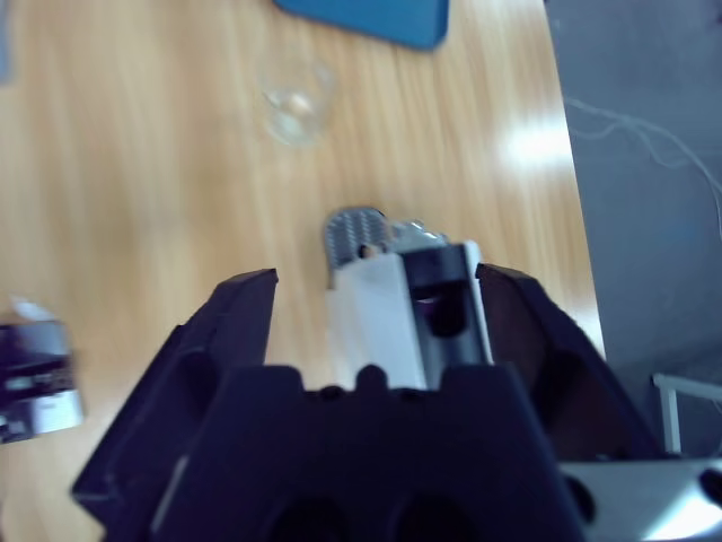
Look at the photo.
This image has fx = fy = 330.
* **depth at the point at (104,108) (centimetres):** 36
* **depth at the point at (188,31) (centimetres):** 38
* **the point at (41,206) vs the point at (533,54) nearer:** point at (41,206)
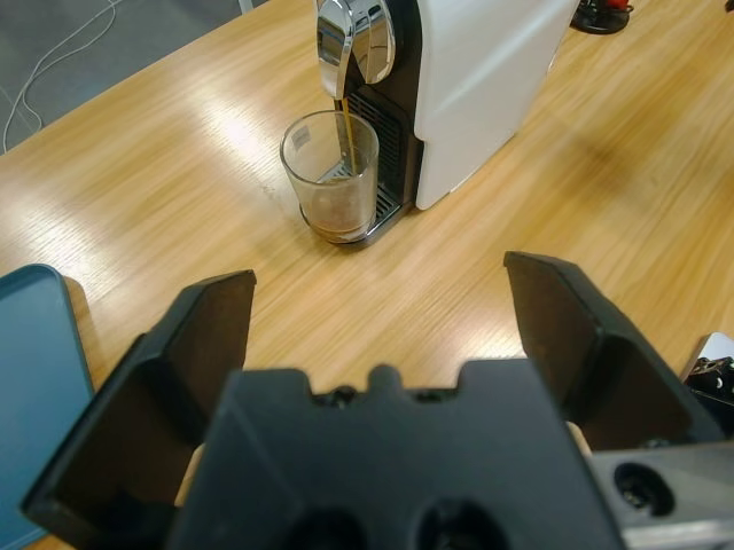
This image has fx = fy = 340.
* **depth at the point at (630,364) (centimetres):** 7
* **depth at the point at (679,269) (centimetres):** 33
* **the point at (117,387) vs the point at (708,199) nearer:** point at (117,387)
